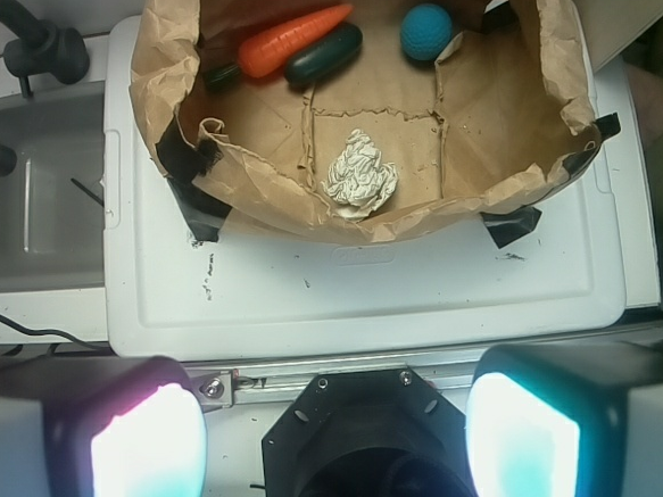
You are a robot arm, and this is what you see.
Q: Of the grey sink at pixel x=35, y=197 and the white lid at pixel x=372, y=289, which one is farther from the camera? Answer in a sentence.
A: Of the pair the white lid at pixel x=372, y=289 and the grey sink at pixel x=35, y=197, the one farther out is the grey sink.
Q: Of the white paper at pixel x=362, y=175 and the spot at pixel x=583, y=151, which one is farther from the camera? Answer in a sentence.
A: Of the pair the spot at pixel x=583, y=151 and the white paper at pixel x=362, y=175, the one farther out is the white paper at pixel x=362, y=175.
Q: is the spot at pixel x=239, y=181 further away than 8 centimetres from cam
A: yes
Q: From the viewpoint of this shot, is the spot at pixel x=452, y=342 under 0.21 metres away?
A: no
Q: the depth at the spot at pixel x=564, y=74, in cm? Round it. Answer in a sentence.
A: In this image, the depth of the spot at pixel x=564, y=74 is roughly 18 centimetres.
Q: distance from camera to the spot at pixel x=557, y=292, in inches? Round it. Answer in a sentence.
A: Along the camera's viewing axis, the spot at pixel x=557, y=292 is 11 inches out.
